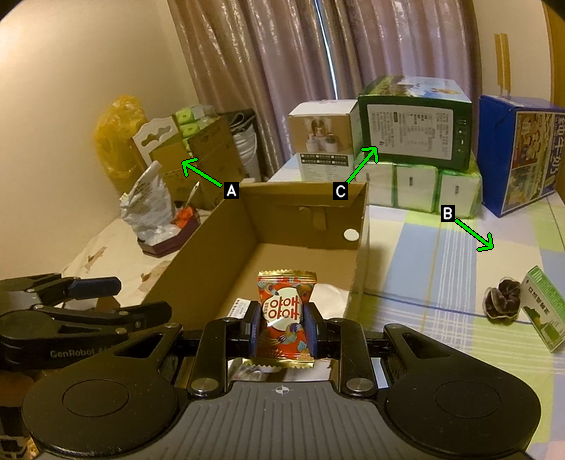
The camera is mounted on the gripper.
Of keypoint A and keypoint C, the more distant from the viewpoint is keypoint A.
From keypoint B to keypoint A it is 119 cm.
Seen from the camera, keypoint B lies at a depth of 36 cm.
